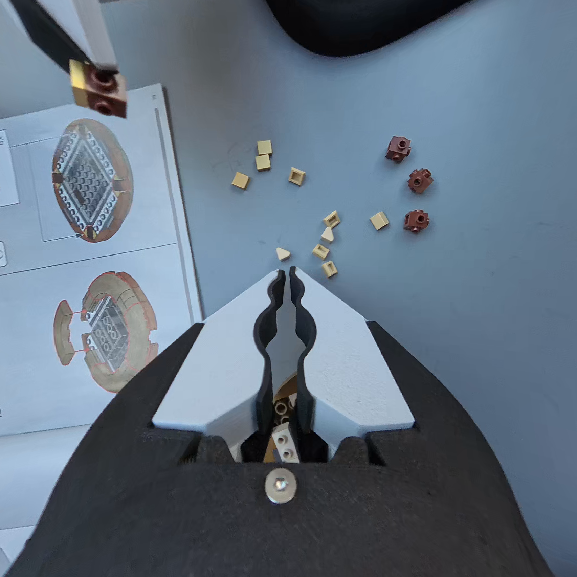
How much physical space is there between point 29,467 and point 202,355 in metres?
0.167

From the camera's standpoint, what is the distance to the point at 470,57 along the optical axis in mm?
158

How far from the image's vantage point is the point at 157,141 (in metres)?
0.168

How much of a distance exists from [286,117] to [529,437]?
0.231 m

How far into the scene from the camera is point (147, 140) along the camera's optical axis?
0.552ft

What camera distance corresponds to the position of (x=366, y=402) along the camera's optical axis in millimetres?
68

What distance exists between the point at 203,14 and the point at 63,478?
0.231 metres

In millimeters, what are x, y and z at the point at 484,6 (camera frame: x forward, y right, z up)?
(158, 110, 158)

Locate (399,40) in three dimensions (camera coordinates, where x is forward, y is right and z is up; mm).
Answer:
(161, 63, 142)

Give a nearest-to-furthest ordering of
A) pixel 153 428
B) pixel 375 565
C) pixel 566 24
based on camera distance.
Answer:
pixel 375 565 < pixel 153 428 < pixel 566 24

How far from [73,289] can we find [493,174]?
0.848 ft

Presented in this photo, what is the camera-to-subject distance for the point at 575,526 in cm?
14.9

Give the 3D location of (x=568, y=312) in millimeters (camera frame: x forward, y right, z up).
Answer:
(152, 157, -14)

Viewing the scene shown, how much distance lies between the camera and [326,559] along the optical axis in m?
0.041

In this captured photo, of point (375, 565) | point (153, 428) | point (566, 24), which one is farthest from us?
point (566, 24)

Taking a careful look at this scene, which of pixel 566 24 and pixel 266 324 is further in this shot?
pixel 566 24

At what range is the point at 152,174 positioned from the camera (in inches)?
6.61

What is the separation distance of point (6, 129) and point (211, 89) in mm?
132

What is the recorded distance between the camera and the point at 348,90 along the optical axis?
0.162m

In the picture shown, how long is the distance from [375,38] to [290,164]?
0.266 feet

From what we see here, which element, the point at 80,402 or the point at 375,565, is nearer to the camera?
the point at 375,565

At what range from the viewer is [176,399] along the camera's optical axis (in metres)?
0.069

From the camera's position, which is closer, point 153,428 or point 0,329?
point 153,428
